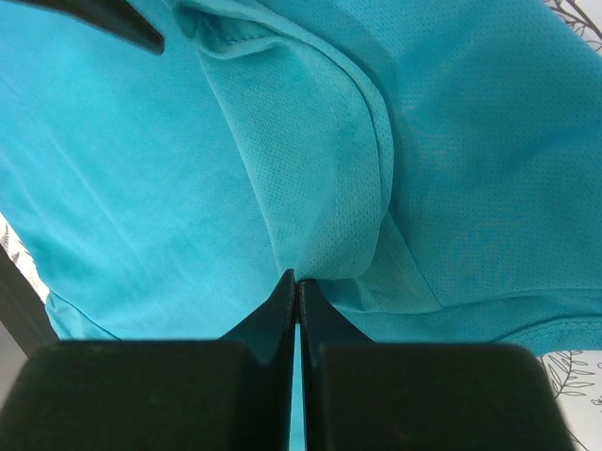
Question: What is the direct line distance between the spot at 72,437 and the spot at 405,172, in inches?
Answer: That's roughly 5.1 in.

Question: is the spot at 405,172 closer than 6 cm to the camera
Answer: Nope

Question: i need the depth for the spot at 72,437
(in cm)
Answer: The camera is 2.9 cm from the spot at 72,437.

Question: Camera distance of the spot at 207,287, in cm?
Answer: Maybe 22.0 cm.

